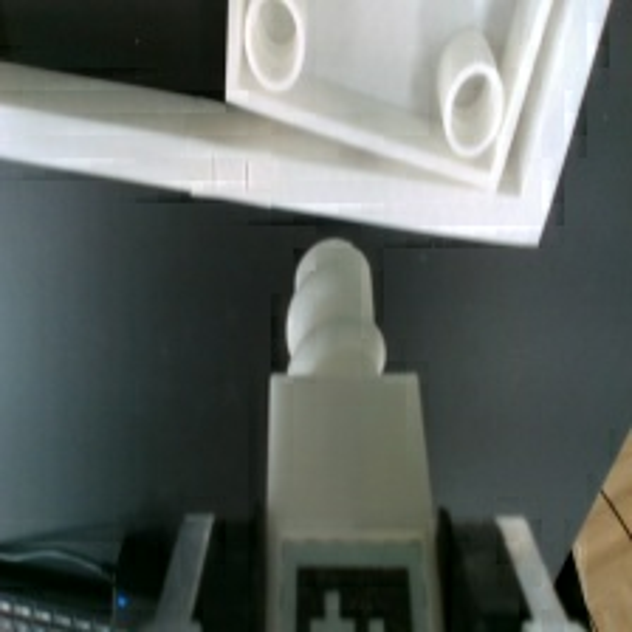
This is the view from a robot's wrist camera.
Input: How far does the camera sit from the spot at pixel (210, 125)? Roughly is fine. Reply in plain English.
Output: The spot at pixel (210, 125) has a depth from the camera of 0.27 m.
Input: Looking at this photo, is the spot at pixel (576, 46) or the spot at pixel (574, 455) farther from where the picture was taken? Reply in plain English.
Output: Ranking the spot at pixel (576, 46) and the spot at pixel (574, 455) by depth, the farther comes out as the spot at pixel (574, 455).
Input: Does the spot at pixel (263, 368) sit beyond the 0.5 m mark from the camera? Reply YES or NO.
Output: NO
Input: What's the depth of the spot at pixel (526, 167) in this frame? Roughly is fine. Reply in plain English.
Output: The depth of the spot at pixel (526, 167) is 0.26 m.
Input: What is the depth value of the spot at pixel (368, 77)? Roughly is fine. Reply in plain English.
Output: The z-distance from the camera to the spot at pixel (368, 77) is 0.27 m.
